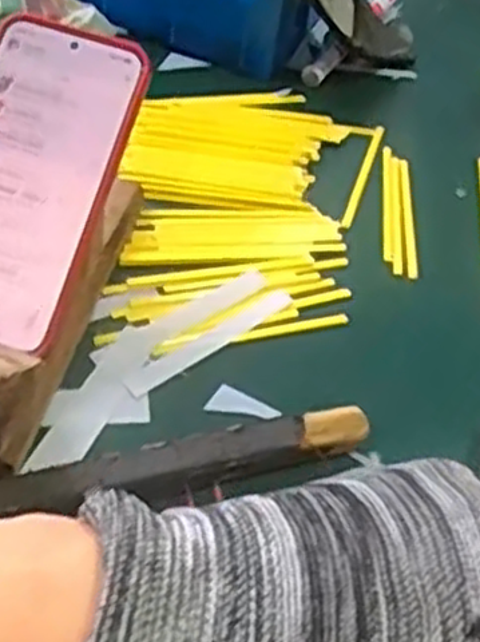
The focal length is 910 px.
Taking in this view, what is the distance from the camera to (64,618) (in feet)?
0.492

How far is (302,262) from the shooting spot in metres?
0.528

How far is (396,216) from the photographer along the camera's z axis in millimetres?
567

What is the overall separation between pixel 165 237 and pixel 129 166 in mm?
57

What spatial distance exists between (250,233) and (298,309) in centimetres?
6.2

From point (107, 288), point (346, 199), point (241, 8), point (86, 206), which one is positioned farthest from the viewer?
point (241, 8)

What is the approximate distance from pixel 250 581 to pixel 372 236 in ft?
1.372

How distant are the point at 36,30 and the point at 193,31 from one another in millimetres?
211

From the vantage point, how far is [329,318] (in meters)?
0.501

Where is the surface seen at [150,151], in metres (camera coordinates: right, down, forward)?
(-0.056, -0.105, 0.566)

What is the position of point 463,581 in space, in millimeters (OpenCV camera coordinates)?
(36, 42, 148)

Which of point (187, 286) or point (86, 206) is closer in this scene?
point (86, 206)

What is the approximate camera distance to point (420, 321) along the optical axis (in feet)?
1.690

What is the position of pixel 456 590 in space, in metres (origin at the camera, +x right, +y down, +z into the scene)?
(0.035, 0.043, 0.147)

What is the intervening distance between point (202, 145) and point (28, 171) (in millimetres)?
162

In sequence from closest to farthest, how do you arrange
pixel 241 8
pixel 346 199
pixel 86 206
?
pixel 86 206 < pixel 346 199 < pixel 241 8

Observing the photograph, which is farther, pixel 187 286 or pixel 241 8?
pixel 241 8

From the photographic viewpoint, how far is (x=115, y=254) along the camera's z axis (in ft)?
1.659

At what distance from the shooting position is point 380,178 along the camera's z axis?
590 millimetres

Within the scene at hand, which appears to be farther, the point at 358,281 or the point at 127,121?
the point at 358,281

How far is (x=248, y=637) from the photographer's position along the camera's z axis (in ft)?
0.473

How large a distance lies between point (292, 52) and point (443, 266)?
22.5 centimetres

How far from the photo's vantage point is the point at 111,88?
449 millimetres
